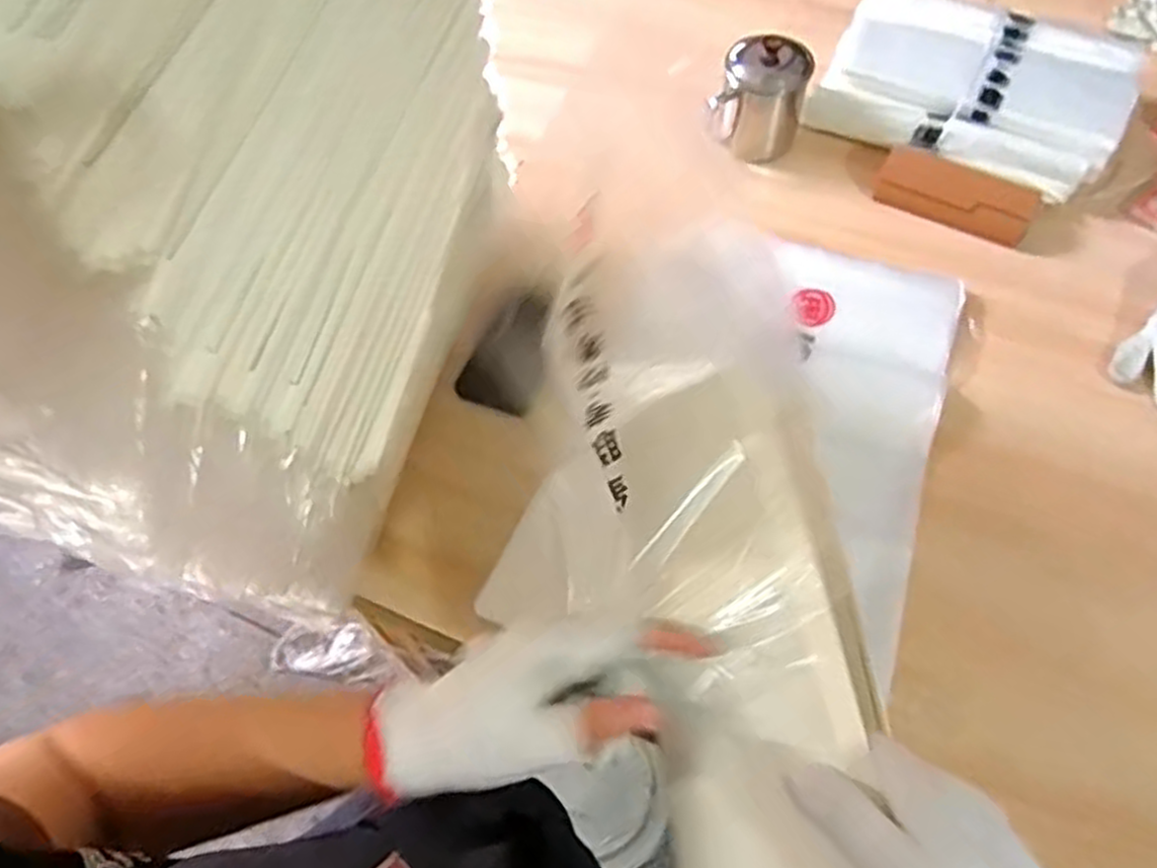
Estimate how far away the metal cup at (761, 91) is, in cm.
83.9
